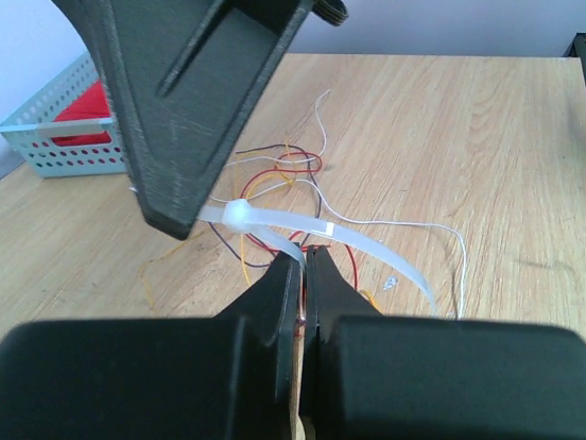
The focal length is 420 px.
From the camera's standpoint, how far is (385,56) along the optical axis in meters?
0.656

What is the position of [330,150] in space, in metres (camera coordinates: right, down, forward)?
(0.045, -0.083, 0.493)

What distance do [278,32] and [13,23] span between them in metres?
0.645

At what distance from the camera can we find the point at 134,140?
0.105m

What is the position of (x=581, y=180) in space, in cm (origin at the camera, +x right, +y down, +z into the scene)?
(28.0, -3.9, 39.2)

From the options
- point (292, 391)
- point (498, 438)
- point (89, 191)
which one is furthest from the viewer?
point (89, 191)

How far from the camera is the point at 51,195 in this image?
51.8 centimetres

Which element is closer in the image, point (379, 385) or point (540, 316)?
point (379, 385)

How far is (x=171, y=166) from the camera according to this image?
10.6 centimetres

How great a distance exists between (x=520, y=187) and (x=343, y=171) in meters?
0.179

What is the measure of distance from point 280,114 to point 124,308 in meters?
0.332

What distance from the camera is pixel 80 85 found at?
0.639m

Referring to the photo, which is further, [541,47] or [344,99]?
[541,47]

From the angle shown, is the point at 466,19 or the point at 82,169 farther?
the point at 466,19

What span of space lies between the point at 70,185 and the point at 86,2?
467mm

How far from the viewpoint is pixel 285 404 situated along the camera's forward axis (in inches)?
2.32

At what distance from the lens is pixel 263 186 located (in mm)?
462

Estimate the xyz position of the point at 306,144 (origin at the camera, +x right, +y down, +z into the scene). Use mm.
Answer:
(17, -94, 511)

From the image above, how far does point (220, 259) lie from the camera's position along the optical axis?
0.392 metres

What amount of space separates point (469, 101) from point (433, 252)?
0.877ft

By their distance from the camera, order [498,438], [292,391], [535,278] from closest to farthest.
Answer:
[498,438] < [292,391] < [535,278]

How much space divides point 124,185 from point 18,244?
128mm

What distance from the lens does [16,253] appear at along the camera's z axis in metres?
0.446
